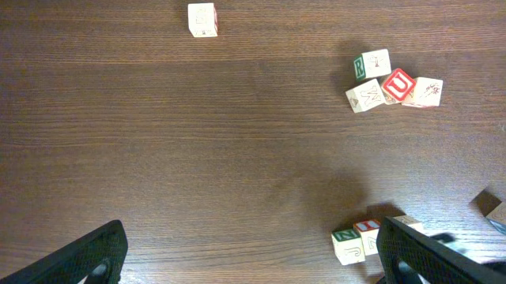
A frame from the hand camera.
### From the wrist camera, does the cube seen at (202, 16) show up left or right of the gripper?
left

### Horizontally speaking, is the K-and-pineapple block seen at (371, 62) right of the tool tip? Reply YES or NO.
YES

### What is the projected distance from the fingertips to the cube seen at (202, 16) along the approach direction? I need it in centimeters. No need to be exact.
about 27 cm

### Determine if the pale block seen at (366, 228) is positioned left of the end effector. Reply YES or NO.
NO

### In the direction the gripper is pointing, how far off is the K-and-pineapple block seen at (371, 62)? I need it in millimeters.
about 242 mm

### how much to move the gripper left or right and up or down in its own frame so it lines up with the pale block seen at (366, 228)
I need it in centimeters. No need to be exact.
right 14 cm; down 17 cm

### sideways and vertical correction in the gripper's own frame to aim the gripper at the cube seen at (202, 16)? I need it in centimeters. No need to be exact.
left 6 cm; up 7 cm

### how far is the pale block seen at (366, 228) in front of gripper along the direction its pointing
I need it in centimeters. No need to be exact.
about 17 cm

